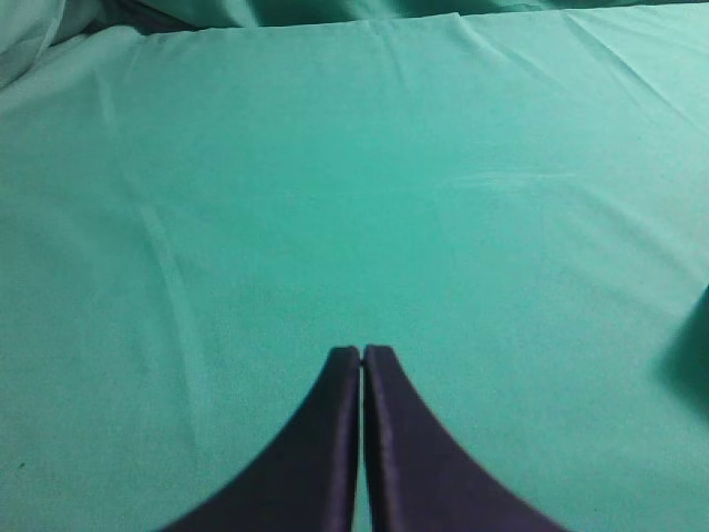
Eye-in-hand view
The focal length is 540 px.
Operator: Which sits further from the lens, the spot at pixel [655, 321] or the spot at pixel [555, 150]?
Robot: The spot at pixel [555, 150].
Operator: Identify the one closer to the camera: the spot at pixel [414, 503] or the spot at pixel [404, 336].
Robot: The spot at pixel [414, 503].
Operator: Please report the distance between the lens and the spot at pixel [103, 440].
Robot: 25.8 centimeters.
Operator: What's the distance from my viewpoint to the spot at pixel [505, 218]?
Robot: 35.9 centimeters.
